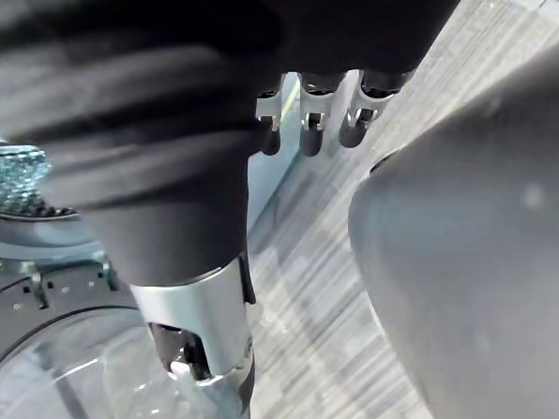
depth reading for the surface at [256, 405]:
26.7 inches.
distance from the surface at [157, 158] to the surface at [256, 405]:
31.5 inches.
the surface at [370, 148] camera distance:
21.7 inches.
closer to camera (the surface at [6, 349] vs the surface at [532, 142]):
The surface at [532, 142].
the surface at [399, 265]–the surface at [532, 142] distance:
2.6 inches.
